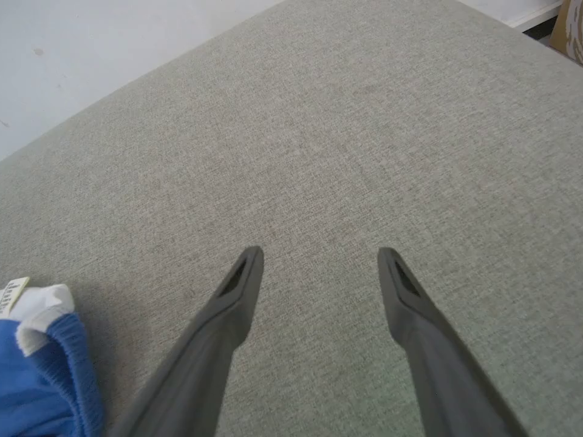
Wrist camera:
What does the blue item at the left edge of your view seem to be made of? It seems to be made of soft fabric.
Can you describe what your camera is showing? My two dark gripper fingers are held over a mostly bare grey-beige surface, with a blue and white cloth item at the lower left, a pale wall at the upper left, and part of a brown object at the upper right.
What is the distance between the camera and the white wall located at 54,48, in millimeters? Roughly is fine. 412 millimetres.
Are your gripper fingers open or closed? Open
Are the camera and pixel 126,167 more than 500 millimetres apart? Answer yes or no. No.
camera to pixel 576,17 distance pls
I need it in millimeters. Roughly is fine. 525 millimetres.
Work out how far pixel 515,200 is from the camera's viewpoint. I need it in millimeters. Roughly is fine. 140 millimetres.
